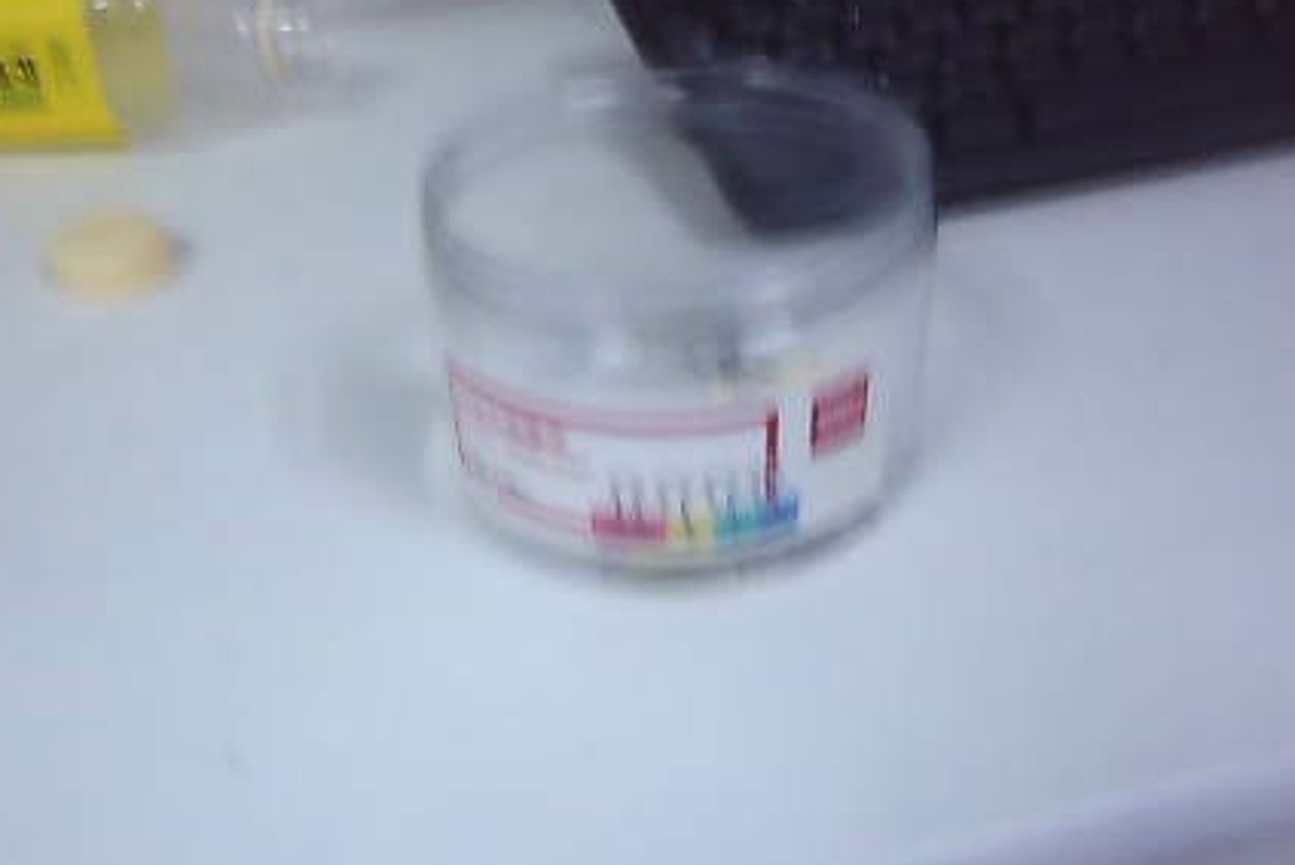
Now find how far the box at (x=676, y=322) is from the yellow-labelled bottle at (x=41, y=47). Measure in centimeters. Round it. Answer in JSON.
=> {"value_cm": 31}
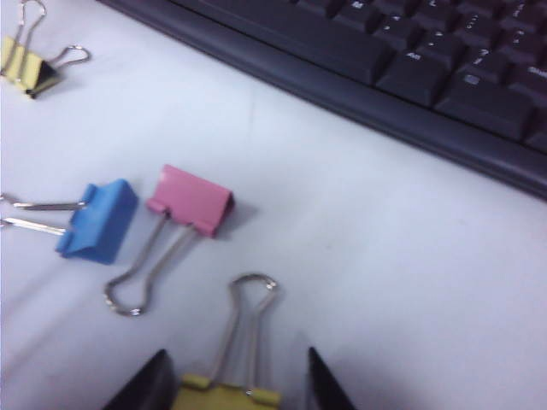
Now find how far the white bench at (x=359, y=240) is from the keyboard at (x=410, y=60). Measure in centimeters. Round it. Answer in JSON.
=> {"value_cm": 8}
